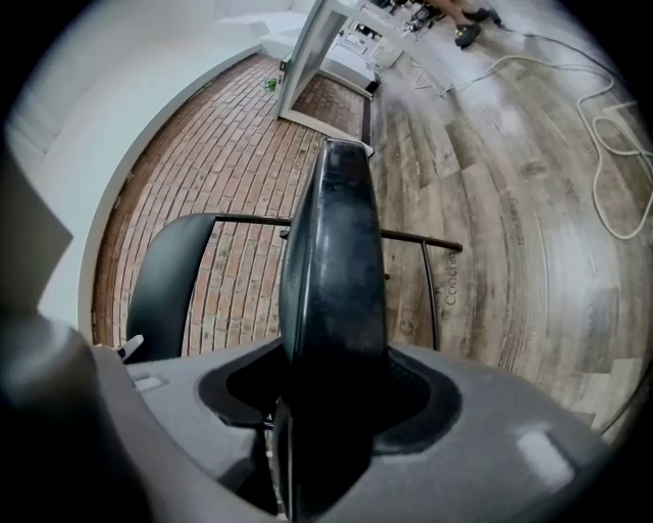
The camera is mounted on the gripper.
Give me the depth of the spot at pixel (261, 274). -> 0.69 m.
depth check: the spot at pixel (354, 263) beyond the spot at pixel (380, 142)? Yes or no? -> No.
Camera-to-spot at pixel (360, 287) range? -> 0.10 m.
